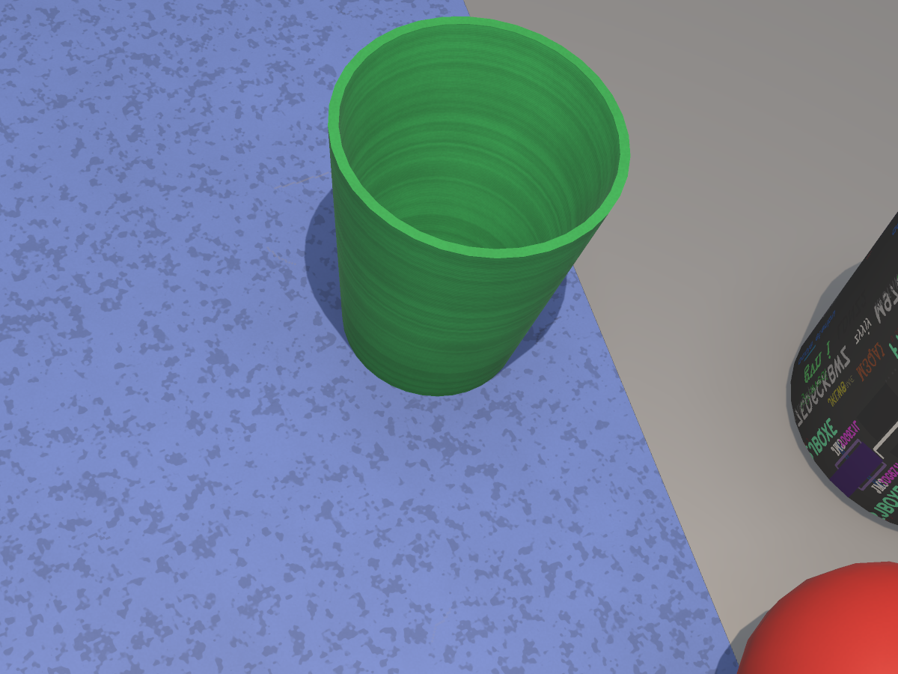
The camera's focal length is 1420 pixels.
Where along the depth axis is the spot at pixel [382, 242], counting from the camera?
A. 82 centimeters
B. 39 centimeters
B. 39 centimeters
How far would I have to move to get from the cup @ [468, 177] to the spot at pixel [75, 281] in a straight line?
A. 3 centimeters
B. 6 centimeters
C. 13 centimeters
D. 1 centimeter
C. 13 centimeters
How far off is the spot at pixel [518, 115] from the spot at pixel [382, 242]?
A. 8 centimeters
B. 12 centimeters
A. 8 centimeters
